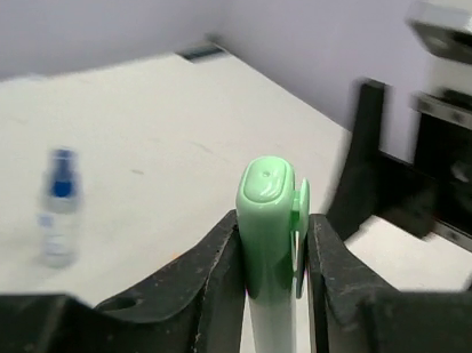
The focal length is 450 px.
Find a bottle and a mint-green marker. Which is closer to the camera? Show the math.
Bottle: pixel (60, 197), depth ≈ 37.3 cm
Mint-green marker: pixel (273, 210), depth ≈ 11.7 cm
Depths: 11.7 < 37.3
Closer to the camera: mint-green marker
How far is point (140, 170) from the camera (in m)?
0.560
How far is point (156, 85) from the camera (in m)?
0.722
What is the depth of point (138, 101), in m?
0.672
